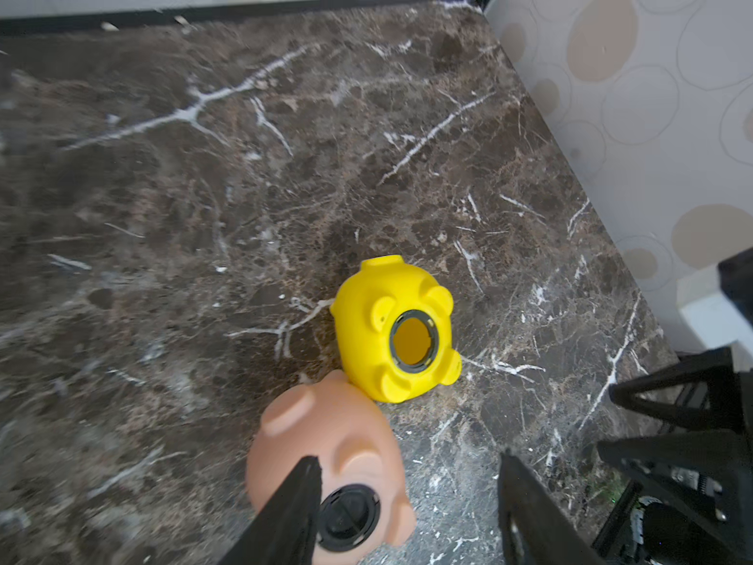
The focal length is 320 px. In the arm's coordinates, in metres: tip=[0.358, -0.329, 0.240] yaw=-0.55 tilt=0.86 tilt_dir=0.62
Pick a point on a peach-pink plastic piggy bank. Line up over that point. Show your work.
Peach-pink plastic piggy bank: pixel (324, 419)
Where the gripper would land: (326, 435)
Gap right in the picture ≈ -0.002 m
Gap up in the picture ≈ 0.008 m
Picture right, in the arm's axes = (cos(yaw), sin(yaw)) = (cos(-0.55), sin(-0.55)) = (0.853, -0.523)
Picture up, in the arm's axes = (-sin(yaw), cos(yaw)) = (0.523, 0.853)
Move = gap right × picture right + gap up × picture up = -0.002 × (0.853, -0.523) + 0.008 × (0.523, 0.853) = (0.002, 0.008) m
Goal = tip + move = (0.358, -0.329) + (0.002, 0.008) = (0.360, -0.321) m
Distance to move = √(0.002² + 0.008²) = 0.008 m
Lined up before moving (within 0.02 m)? 0.008 < 0.02, so yes
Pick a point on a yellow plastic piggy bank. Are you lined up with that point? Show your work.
Yellow plastic piggy bank: pixel (391, 307)
Where the gripper would land: (326, 435)
Gap right in the picture ≈ 0.041 m
Gap up in the picture ≈ 0.080 m
Picture right, in the arm's axes = (cos(yaw), sin(yaw)) = (cos(-0.55), sin(-0.55)) = (0.853, -0.523)
Picture up, in the arm's axes = (-sin(yaw), cos(yaw)) = (0.523, 0.853)
Move = gap right × picture right + gap up × picture up = 0.041 × (0.853, -0.523) + 0.080 × (0.523, 0.853) = (0.077, 0.047) m
Goal = tip + move = (0.358, -0.329) + (0.077, 0.047) = (0.435, -0.282) m
Distance to move = √(0.077² + 0.047²) = 0.090 m
Lined up (within 0.02 m)? 0.090 ≥ 0.02, so no
